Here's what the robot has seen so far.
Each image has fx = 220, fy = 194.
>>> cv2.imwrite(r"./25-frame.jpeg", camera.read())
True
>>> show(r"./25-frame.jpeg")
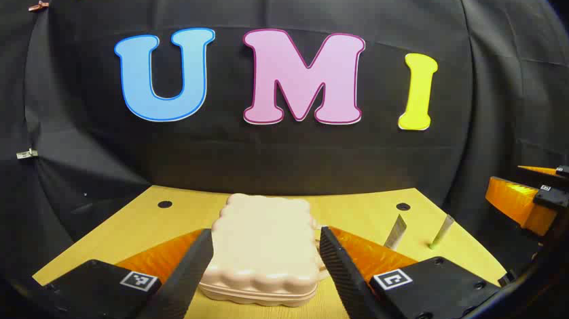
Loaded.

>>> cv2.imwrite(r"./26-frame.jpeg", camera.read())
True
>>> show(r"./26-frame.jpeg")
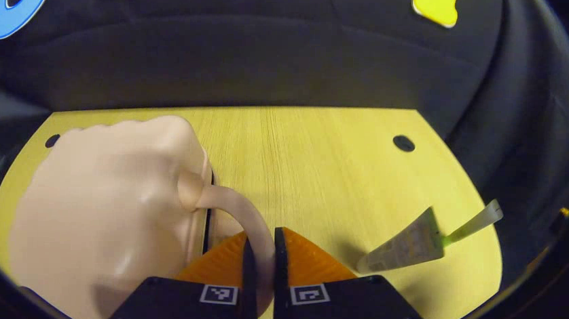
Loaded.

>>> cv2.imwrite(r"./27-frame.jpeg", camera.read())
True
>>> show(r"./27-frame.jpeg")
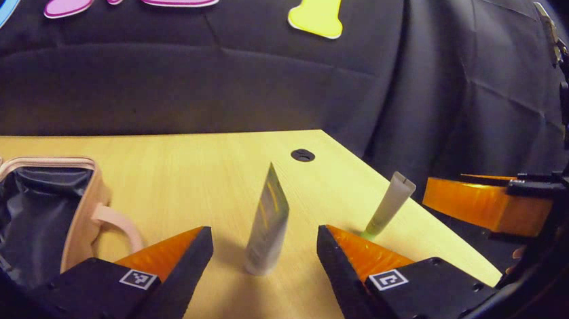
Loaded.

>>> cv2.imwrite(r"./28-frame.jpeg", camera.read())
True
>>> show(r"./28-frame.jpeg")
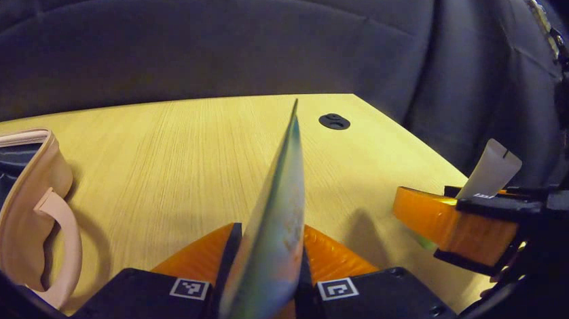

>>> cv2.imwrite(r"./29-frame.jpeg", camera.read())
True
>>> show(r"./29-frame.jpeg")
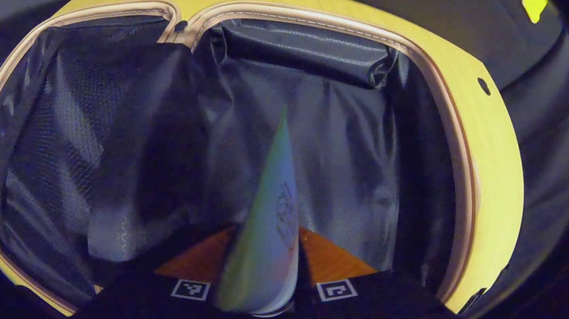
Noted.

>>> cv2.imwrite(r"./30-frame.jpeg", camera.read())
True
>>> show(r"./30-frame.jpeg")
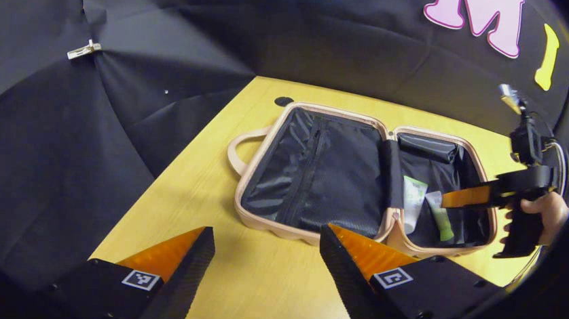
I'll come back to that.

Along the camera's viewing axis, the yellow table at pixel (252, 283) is 28.5 cm out.
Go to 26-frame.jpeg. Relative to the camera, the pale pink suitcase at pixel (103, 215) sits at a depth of 9.9 cm.
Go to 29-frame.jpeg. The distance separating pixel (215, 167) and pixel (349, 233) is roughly 13.0 cm.
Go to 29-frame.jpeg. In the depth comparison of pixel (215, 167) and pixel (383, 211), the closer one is pixel (215, 167).
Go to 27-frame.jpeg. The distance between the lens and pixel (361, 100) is 58.0 cm.
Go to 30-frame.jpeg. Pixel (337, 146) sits 42.6 cm from the camera.
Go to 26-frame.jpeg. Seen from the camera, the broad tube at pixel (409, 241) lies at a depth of 14.9 cm.
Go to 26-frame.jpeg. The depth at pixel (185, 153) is 16.7 cm.
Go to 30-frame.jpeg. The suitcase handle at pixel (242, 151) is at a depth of 45.3 cm.
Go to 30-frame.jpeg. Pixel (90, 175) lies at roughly 48.1 cm from the camera.
